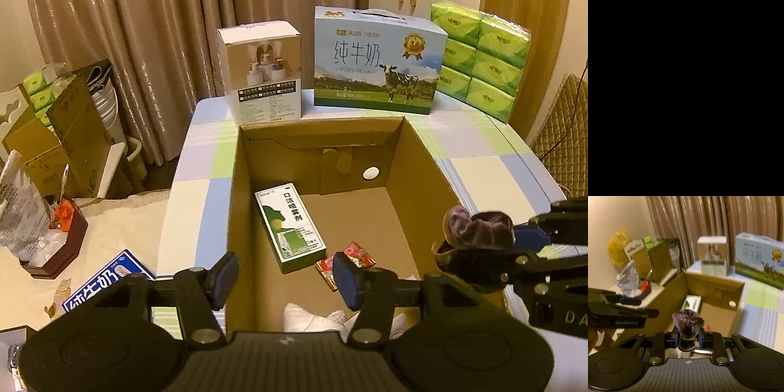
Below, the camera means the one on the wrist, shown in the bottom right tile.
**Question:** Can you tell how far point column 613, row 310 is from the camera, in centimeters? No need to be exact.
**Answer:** 12 cm

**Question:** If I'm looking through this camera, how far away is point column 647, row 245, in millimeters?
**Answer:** 1283 mm

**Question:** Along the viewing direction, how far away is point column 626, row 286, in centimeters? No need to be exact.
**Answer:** 102 cm

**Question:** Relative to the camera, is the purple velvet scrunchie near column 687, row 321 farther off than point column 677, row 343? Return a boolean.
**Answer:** True

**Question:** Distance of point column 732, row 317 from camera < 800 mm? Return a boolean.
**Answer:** True

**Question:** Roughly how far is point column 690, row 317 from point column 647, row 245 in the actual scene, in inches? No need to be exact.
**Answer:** 55 in

